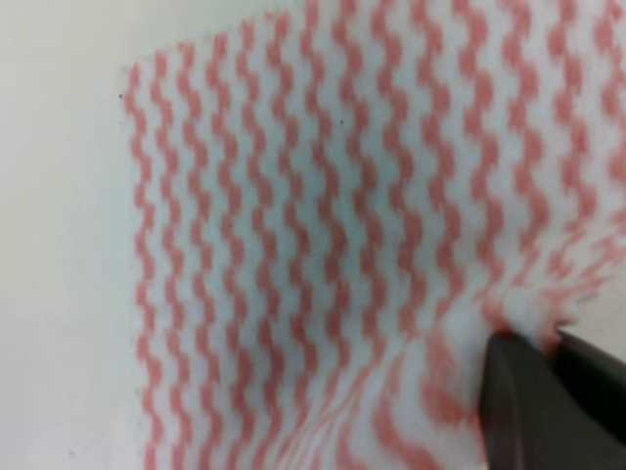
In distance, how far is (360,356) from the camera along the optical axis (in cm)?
17.5

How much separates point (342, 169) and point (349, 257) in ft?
0.09

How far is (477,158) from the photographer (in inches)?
6.63

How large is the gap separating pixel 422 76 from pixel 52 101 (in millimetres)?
185

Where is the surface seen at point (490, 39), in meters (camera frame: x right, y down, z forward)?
(0.055, -0.062, 0.175)

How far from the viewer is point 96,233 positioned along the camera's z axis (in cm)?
26.2

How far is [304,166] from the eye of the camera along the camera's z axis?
0.19m

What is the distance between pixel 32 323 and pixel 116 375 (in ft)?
0.18

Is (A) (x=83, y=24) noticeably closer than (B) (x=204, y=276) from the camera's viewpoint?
No

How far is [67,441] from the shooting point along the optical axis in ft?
0.84

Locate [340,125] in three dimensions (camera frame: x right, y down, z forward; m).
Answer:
(0.012, -0.040, 0.188)

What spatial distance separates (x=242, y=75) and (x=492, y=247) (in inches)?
4.98

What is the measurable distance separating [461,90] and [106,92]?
0.17 metres

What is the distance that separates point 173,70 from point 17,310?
131mm

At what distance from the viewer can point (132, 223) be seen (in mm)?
253

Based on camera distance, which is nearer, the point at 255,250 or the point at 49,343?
the point at 255,250

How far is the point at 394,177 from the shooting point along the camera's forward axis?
17.7cm

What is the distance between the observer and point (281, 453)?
0.592 feet

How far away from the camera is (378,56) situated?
0.643 feet

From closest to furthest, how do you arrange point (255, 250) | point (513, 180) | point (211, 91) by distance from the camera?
point (513, 180) < point (255, 250) < point (211, 91)

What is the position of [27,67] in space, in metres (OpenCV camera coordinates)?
(-0.133, -0.089, 0.290)

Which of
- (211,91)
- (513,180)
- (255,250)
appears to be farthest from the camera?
(211,91)

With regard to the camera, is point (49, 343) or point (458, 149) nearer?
point (458, 149)
